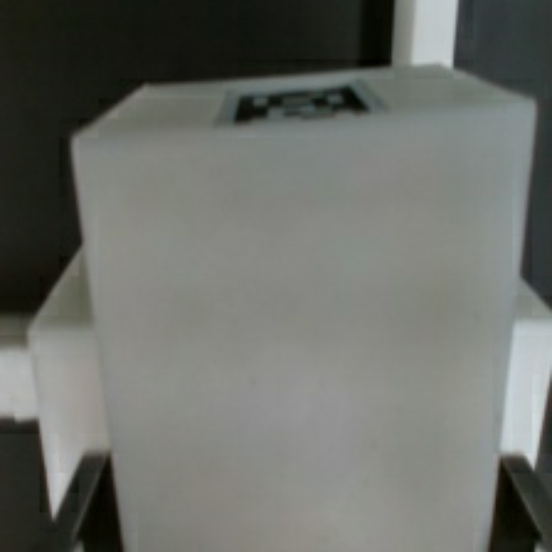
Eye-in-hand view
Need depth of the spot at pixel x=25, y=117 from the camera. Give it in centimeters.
20.9 cm
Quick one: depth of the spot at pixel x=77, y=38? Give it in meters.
0.204 m
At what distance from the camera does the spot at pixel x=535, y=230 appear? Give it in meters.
0.235 m
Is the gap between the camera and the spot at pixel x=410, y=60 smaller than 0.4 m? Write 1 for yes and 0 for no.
1
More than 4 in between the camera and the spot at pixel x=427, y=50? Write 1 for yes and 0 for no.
1
